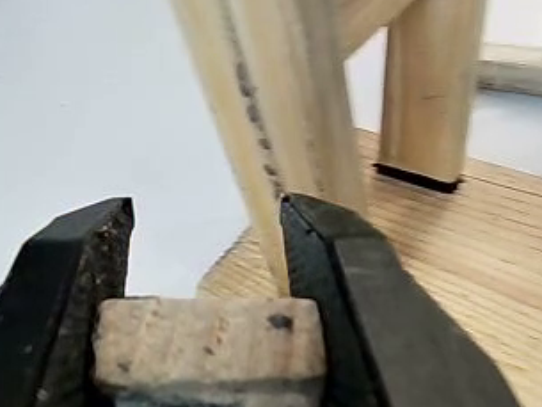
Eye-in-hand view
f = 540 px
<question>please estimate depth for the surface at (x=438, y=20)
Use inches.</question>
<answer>Approx. 8.4 in.</answer>
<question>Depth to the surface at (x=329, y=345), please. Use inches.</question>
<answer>Approx. 2.8 in.</answer>
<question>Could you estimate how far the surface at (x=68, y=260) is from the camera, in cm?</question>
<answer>Approx. 6.8 cm.</answer>
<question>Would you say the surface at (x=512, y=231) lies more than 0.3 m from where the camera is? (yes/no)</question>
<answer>No.</answer>
